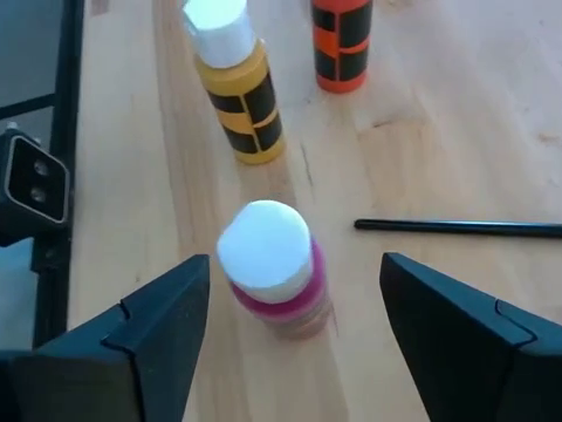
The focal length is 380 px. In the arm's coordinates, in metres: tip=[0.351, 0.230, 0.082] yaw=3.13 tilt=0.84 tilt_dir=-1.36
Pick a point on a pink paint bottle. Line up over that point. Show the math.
Pink paint bottle: at (266, 246)
Spot straight below the gripper: (304, 273)
Gap right in the picture: about -0.010 m
Gap up in the picture: about 0.006 m
Picture right, in the arm's axes = (cos(yaw), sin(yaw)) = (cos(3.13), sin(3.13)) = (-1.000, 0.012)
Picture up, in the arm's axes = (-sin(yaw), cos(yaw)) = (-0.012, -1.000)
Move = gap right * picture right + gap up * picture up = -0.010 * (-1.000, 0.012) + 0.006 * (-0.012, -1.000) = (0.010, -0.006) m
Target = tip + move = (0.351, 0.230) + (0.010, -0.006) = (0.361, 0.224) m
Length of the move = sqrt(0.010^2 + (-0.006)^2) = 0.012 m
Lined up before moving (within 0.02 m)? 0.012 < 0.02, so yes
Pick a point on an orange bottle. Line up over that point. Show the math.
Orange bottle: at (347, 62)
Spot straight below the gripper: (304, 273)
Gap right in the picture: about 0.021 m
Gap up in the picture: about 0.142 m
Picture right, in the arm's axes = (cos(yaw), sin(yaw)) = (cos(3.13), sin(3.13)) = (-1.000, 0.012)
Picture up, in the arm's axes = (-sin(yaw), cos(yaw)) = (-0.012, -1.000)
Move = gap right * picture right + gap up * picture up = 0.021 * (-1.000, 0.012) + 0.142 * (-0.012, -1.000) = (-0.023, -0.142) m
Target = tip + move = (0.351, 0.230) + (-0.023, -0.142) = (0.328, 0.088) m
Length of the move = sqrt((-0.023)^2 + (-0.142)^2) = 0.144 m
Lined up before moving (within 0.02 m)? 0.144 >= 0.02, so no
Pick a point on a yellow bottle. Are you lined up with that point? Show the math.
Yellow bottle: at (230, 58)
Spot straight below the gripper: (304, 273)
Gap right in the picture: about -0.029 m
Gap up in the picture: about 0.097 m
Picture right, in the arm's axes = (cos(yaw), sin(yaw)) = (cos(3.13), sin(3.13)) = (-1.000, 0.012)
Picture up, in the arm's axes = (-sin(yaw), cos(yaw)) = (-0.012, -1.000)
Move = gap right * picture right + gap up * picture up = -0.029 * (-1.000, 0.012) + 0.097 * (-0.012, -1.000) = (0.028, -0.097) m
Target = tip + move = (0.351, 0.230) + (0.028, -0.097) = (0.379, 0.133) m
Length of the move = sqrt(0.028^2 + (-0.097)^2) = 0.101 m
Lined up (within 0.02 m)? 0.101 >= 0.02, so no
